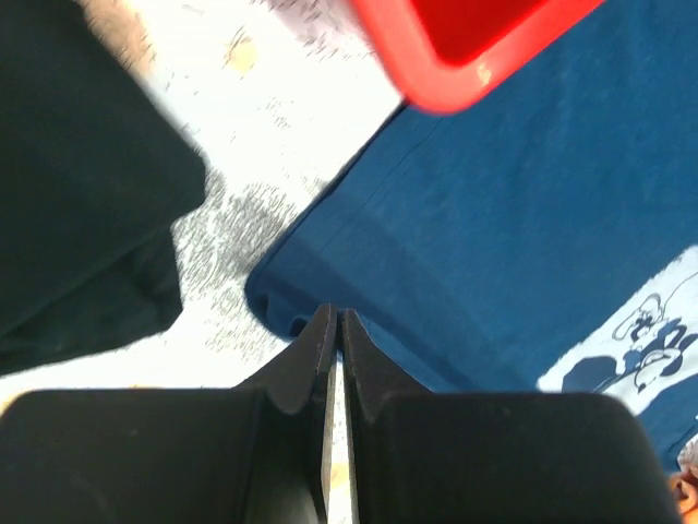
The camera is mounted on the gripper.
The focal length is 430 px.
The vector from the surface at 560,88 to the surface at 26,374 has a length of 12.5 inches.
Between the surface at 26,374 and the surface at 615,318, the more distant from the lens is the surface at 615,318.
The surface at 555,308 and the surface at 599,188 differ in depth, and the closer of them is the surface at 599,188.
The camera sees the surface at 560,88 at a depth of 8.9 inches.
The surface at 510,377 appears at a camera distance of 13.6 inches.
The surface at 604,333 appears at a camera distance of 14.0 inches.
